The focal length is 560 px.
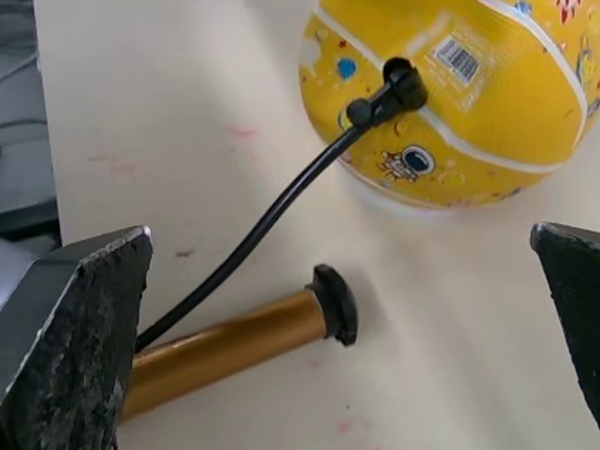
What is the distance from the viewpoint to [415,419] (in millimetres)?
291

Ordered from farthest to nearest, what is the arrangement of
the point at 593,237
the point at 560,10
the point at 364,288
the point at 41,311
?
the point at 364,288 → the point at 560,10 → the point at 593,237 → the point at 41,311

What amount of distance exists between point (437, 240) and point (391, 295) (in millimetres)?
51

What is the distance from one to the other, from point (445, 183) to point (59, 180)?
24.0 cm

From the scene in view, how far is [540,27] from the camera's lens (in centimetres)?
24.5

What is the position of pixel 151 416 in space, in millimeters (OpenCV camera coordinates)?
(-75, 96, 280)

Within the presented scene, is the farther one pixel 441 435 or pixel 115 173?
pixel 115 173

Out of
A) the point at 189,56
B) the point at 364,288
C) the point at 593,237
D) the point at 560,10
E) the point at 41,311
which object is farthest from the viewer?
the point at 189,56

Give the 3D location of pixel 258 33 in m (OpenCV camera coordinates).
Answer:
(-0.034, -0.153, 0.437)

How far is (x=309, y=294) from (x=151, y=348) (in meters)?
0.09

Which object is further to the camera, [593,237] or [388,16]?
[388,16]

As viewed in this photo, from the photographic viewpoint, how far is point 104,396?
0.257ft

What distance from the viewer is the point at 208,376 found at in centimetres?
27.9

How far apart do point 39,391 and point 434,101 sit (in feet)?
0.80

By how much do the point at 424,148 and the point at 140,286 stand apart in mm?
214

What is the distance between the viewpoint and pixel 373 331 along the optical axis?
0.31m

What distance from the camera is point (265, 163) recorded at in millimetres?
370

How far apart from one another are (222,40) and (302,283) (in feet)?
0.71

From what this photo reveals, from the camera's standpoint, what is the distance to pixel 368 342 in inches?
12.23

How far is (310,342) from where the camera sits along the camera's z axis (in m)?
0.31

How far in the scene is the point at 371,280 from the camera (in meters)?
0.33

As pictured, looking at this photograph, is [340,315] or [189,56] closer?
[340,315]

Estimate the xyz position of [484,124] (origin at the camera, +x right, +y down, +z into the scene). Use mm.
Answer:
(87, -48, 263)
